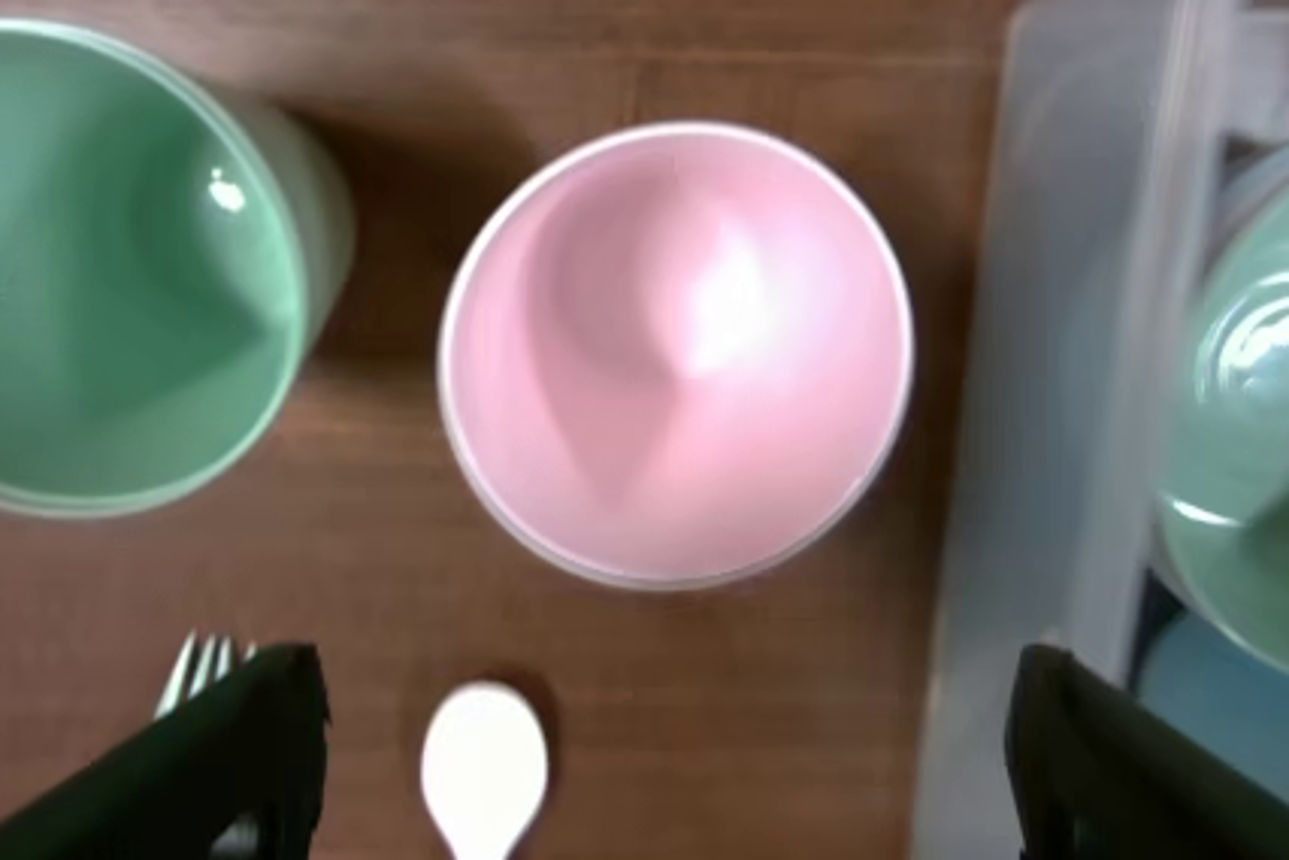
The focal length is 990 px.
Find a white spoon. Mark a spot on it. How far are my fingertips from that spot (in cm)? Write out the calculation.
Where the fingertips would meet: pixel (664, 692), depth ≈ 9.5 cm
White spoon: pixel (485, 770), depth ≈ 26.1 cm
Ahead = object depth - fingertip depth = 26.1 - 9.5 = 16.6 cm
Right of the fingertips ≈ -4.9 cm
Down from the fingertips ≈ 8.0 cm
Straight-line distance = √(ahead² + right² + down²) = √(16.6² + (-4.9)² + 8.0²) = 19.1 cm
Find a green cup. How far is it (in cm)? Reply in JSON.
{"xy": [55, 225], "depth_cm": 20.0}
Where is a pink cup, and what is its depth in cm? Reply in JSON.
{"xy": [676, 361], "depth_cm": 24.2}
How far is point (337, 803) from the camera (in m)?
0.267
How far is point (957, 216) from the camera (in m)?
0.242
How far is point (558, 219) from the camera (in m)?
0.223
